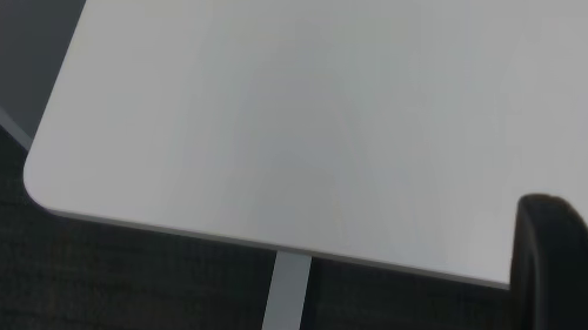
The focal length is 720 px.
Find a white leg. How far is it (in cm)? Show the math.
Position in the image: (281, 323)
Opposite edges: (267, 302), (302, 308)
Apparent span = sqrt((302 - 267)^2 + (308 - 302)^2) = 36 px
Actual span: about 5.5 cm
Depth = focal length * actual span / apparent span = 720 * 5.5 / 36 = 110.0 cm
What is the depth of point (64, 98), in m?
0.530
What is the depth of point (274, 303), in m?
1.122
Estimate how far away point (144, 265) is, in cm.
118.2
